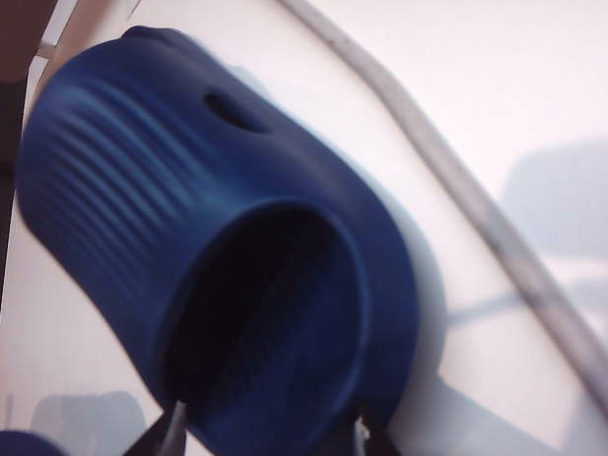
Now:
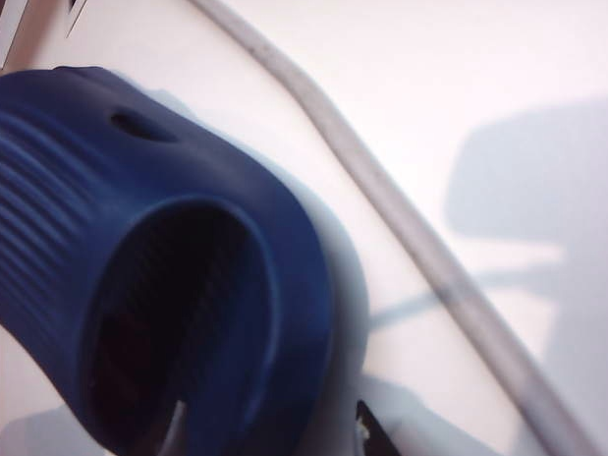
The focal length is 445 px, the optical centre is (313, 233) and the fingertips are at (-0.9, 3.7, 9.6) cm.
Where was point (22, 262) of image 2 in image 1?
[111, 234]
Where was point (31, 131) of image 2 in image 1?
[133, 106]
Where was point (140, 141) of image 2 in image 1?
[236, 129]
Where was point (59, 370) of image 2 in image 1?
[135, 337]
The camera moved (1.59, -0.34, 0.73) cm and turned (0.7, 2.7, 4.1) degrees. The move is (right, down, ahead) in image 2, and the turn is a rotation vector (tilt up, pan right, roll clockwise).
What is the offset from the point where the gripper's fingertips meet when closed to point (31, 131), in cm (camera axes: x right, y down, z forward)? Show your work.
Same point in image 1: (133, 106)
Lens distortion: small
With the camera's turn undone = (133, 106) rotated by (-0.7, -2.7, -4.1) degrees = (100, 123)
Disparity in x = 100 − 31 = 69 px
Pixels from centre = 100 − 313 = -213 px
Depth = (focal length × move right − pixels from centre × move ahead) / disparity = (445 × 1.59 − (-213) × 0.73) / 69 = (707.55 − (-155.49)) / 69 = 863.04 / 69 = 12.5 cm
Right of the camera = (x − centre x) × depth / focal length = (31 − 313) × 12.5 / 445 = -7.9 cm
Down from the camera = (y − centre y) × depth / focal length = (131 − 233) × 12.5 / 445 = -2.9 cm
From the fingertips = (right, down, depth) − fingertips = (-7.9, -2.9, 12.5) − (-0.9, 3.7, 9.6) = (-7.0, -6.6, 2.9) cm
Between the fingers? no
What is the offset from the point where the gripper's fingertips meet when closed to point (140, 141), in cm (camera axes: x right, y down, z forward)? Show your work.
Same point in image 1: (236, 129)
Lens distortion: small
With the camera's turn undone = (236, 129) rotated by (-0.7, -2.7, -4.1) degrees = (207, 140)
Disparity in x = 207 − 140 = 67 px
Pixels from centre = 207 − 313 = -106 px
Depth = (focal length × move right − pixels from centre × move ahead) / disparity = (445 × 1.59 − (-106) × 0.73) / 67 = (707.55 − (-77.38)) / 67 = 784.93 / 67 = 11.7 cm
Right of the camera = (x − centre x) × depth / focal length = (140 − 313) × 11.7 / 445 = -4.5 cm
Down from the camera = (y − centre y) × depth / focal length = (141 − 233) × 11.7 / 445 = -2.4 cm
From the fingertips = (right, down, depth) − fingertips = (-4.5, -2.4, 11.7) − (-0.9, 3.7, 9.6) = (-3.6, -6.1, 2.1) cm
Between the fingers? no
